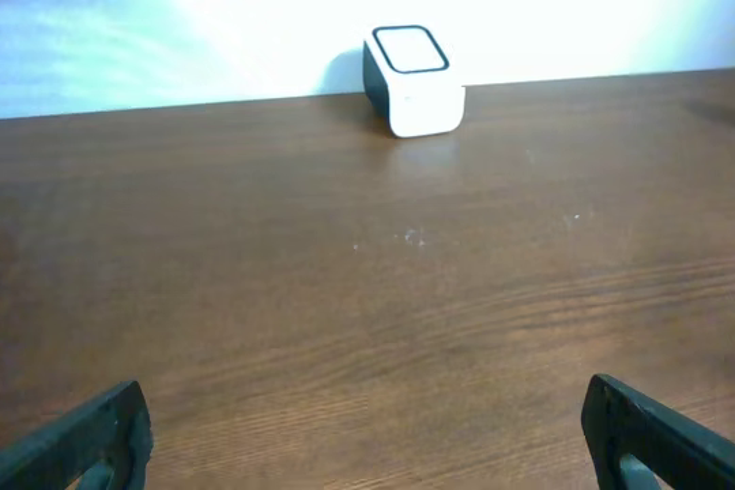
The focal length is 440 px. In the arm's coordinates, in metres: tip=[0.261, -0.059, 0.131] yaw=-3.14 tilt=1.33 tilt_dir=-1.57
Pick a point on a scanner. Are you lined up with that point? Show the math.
Scanner: pixel (411, 79)
Where the gripper would land if lowered straight down: below the picture
Error right in the picture ≈ 0.046 m
Error up in the picture ≈ 0.418 m
Picture right, in the arm's axes = (cos(yaw), sin(yaw)) = (cos(-3.14), sin(-3.14)) = (-1.000, -0.002)
Picture up, in the arm's axes = (-sin(yaw), cos(yaw)) = (0.002, -1.000)
Move = error right × picture right + error up × picture up = 0.046 × (-1.000, -0.002) + 0.418 × (0.002, -1.000) = (-0.045, -0.418) m
Target = tip + move = (0.261, -0.059) + (-0.045, -0.418) = (0.216, -0.477) m
Distance to move = √((-0.045)² + (-0.418)²) = 0.420 m
Lined up (within 0.02 m)? 0.420 ≥ 0.02, so no
